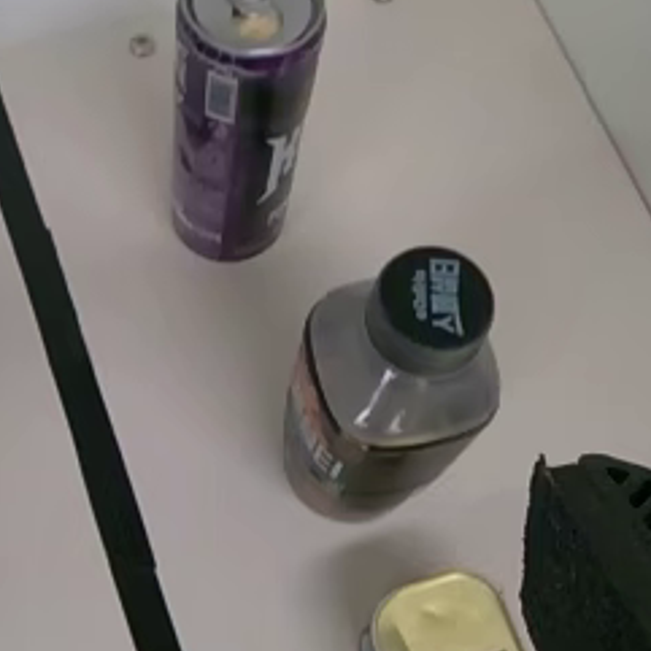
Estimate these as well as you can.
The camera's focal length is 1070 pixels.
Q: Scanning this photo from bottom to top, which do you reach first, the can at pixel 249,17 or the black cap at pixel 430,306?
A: the black cap
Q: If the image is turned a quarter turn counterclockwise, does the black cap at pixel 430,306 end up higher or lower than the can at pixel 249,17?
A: higher
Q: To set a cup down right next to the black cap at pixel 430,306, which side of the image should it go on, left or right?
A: right
